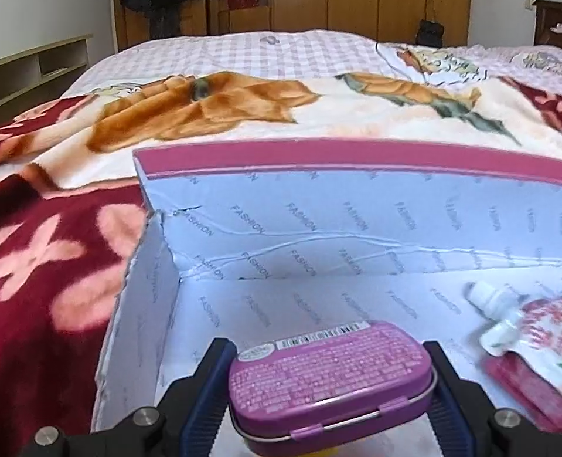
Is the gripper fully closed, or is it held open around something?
Held open around something
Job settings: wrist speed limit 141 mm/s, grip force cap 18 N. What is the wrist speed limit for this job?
The wrist speed limit is 141 mm/s.
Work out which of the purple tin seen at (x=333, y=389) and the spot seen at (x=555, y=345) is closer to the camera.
The purple tin
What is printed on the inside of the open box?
The word "FASHION" is printed over and over across its pale lining.
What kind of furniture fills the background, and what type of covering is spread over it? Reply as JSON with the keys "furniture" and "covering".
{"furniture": "bed", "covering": "blanket"}
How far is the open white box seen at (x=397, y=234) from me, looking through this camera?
185 mm
